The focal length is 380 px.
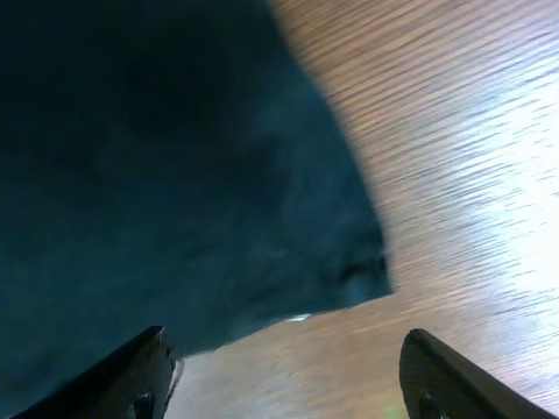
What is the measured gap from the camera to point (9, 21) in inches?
4.52

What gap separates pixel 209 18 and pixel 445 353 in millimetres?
107

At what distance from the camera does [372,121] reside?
0.12m

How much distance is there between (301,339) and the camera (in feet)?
0.57

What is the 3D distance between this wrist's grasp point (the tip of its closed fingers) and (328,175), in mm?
62

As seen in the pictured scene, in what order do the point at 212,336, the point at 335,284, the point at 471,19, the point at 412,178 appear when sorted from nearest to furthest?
the point at 471,19, the point at 412,178, the point at 335,284, the point at 212,336

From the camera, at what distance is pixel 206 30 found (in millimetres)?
112

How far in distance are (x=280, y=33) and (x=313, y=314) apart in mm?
113

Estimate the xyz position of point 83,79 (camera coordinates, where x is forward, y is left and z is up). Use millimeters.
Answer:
(122, 63, 42)

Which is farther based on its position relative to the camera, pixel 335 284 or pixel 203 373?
pixel 203 373

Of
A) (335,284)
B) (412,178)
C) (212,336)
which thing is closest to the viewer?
(412,178)

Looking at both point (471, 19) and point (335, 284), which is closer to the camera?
point (471, 19)

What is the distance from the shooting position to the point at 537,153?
12.3 centimetres

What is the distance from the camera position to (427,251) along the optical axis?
145 millimetres

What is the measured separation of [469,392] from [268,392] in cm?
15.1

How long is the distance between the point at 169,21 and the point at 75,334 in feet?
0.49

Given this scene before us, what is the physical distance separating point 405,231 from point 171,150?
0.09 m

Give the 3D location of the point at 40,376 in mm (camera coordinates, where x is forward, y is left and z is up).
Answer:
(199, 126, -88)

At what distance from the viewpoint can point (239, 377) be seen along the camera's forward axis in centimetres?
19.0

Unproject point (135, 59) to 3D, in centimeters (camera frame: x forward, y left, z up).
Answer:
(11.8, 4.5, 4.7)

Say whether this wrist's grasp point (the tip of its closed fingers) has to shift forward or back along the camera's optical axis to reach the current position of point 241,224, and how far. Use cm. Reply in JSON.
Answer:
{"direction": "forward", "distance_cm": 4.9}

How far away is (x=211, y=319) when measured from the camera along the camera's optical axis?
17.0 centimetres

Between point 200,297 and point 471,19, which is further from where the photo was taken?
point 200,297

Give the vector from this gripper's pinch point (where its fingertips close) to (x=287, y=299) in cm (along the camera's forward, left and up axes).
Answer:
(6.6, -0.2, -0.4)

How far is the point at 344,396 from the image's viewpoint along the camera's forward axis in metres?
0.19

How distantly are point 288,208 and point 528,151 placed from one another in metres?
0.08

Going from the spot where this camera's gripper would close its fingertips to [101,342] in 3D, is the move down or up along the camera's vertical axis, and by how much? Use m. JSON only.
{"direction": "down", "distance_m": 0.030}
